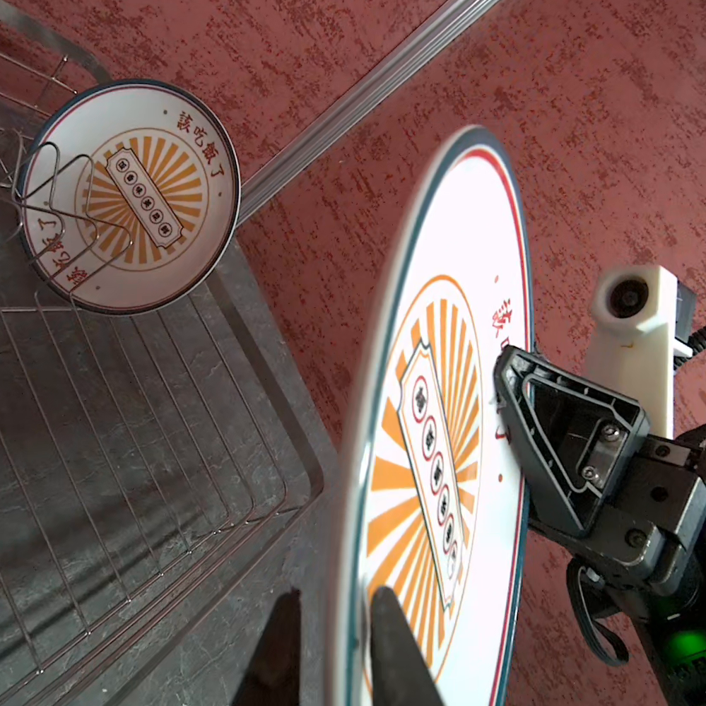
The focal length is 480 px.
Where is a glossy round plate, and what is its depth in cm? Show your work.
Pixel: (127, 189)
Edges: (119, 82), (140, 311)
Apparent span = √((140 - 119)² + (311 - 82)²) = 230 px
Actual span ≈ 17.6 cm
Distance from the camera = focal length × actual span / apparent span = 480 × 17.6 / 230 = 36.7 cm
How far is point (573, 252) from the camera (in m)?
0.649
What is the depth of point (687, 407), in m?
0.592
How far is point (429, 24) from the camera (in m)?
0.699
